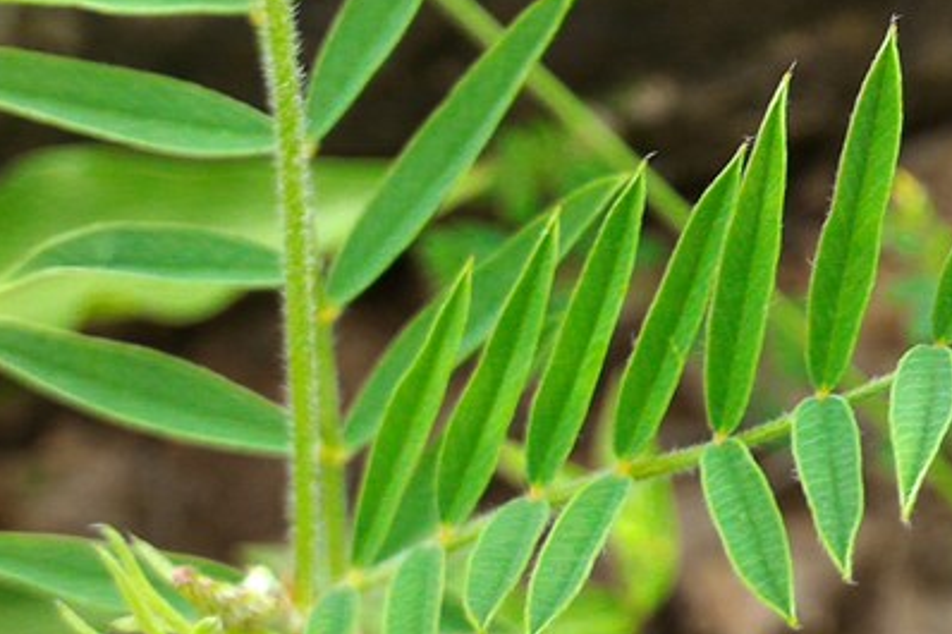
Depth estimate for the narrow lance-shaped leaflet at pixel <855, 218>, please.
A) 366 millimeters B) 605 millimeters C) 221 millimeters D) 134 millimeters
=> D)
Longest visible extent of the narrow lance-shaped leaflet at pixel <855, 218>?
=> 20 millimeters
